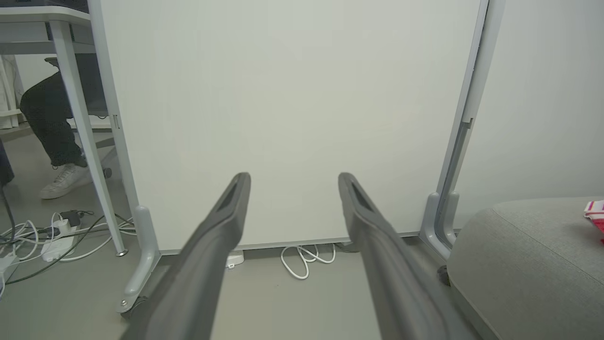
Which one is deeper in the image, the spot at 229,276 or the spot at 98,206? The spot at 98,206.
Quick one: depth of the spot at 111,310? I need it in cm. Approx. 61.0 cm.
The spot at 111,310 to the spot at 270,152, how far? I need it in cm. Approx. 62.7 cm.
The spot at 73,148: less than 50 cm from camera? No.
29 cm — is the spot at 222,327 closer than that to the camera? No.
